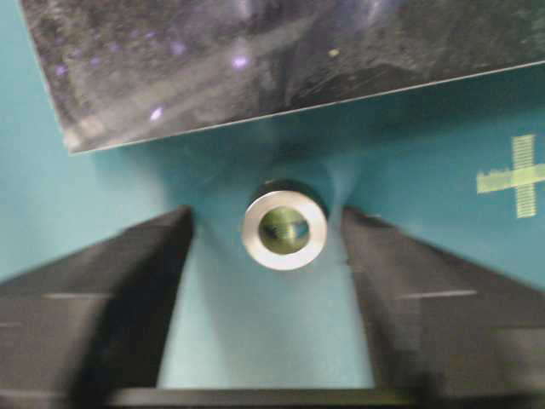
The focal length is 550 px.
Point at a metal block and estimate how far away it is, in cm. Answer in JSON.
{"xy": [255, 59], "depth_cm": 12.5}
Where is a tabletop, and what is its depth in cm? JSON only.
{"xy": [255, 340], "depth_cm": 18.4}
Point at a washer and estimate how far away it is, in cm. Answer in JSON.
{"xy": [283, 230], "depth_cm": 16.7}
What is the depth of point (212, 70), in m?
0.126
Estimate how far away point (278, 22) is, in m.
0.122
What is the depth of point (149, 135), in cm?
13.2
